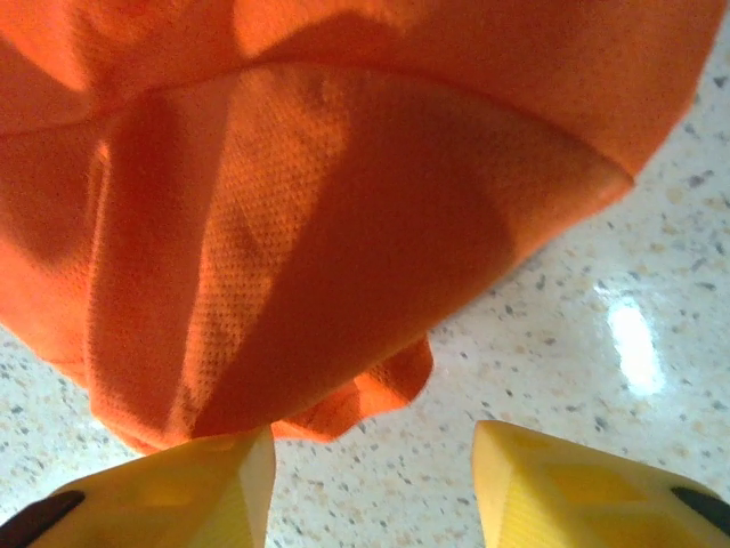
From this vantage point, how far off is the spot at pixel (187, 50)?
92mm

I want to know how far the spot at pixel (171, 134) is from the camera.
94mm

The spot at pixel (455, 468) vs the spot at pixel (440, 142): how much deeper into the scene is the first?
47mm

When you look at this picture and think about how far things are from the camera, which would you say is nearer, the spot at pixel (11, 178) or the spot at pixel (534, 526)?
the spot at pixel (534, 526)

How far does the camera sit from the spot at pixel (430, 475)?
129mm

